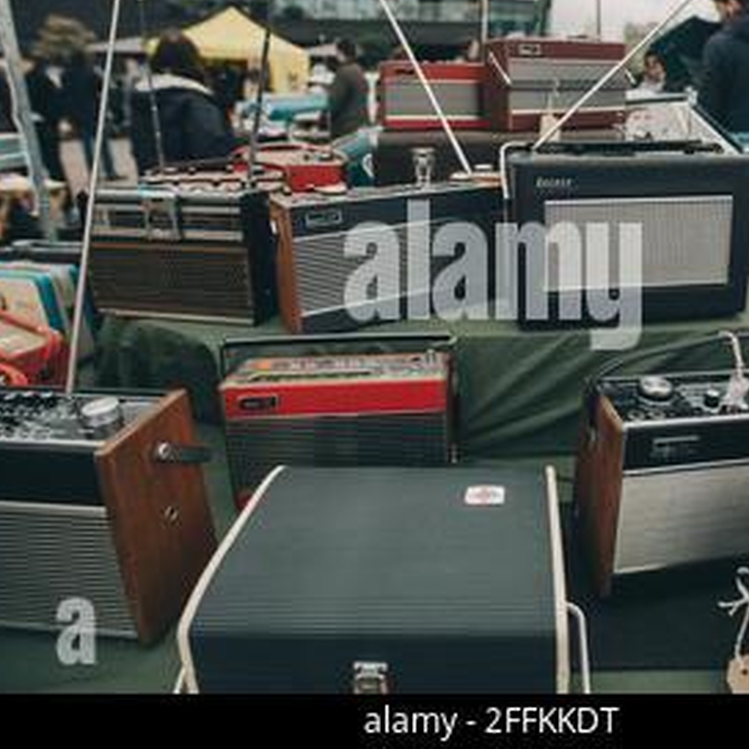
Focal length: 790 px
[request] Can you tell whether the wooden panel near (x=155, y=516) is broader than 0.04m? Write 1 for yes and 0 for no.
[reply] 1
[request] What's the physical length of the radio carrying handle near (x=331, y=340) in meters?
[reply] approximately 0.256m
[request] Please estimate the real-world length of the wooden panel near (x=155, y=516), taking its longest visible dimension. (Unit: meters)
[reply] approximately 0.188m
